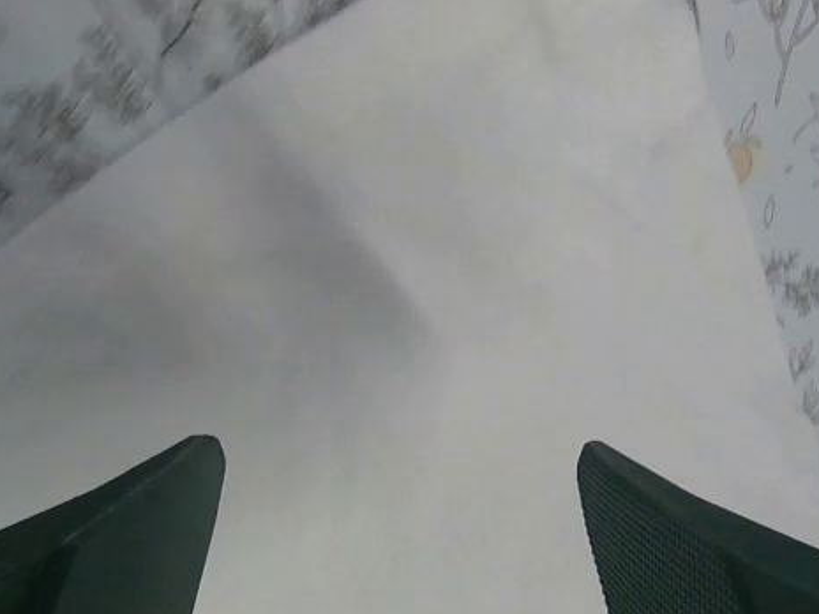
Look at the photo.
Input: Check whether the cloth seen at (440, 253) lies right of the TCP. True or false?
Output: True
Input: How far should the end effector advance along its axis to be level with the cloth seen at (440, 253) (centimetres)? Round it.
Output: 6 cm
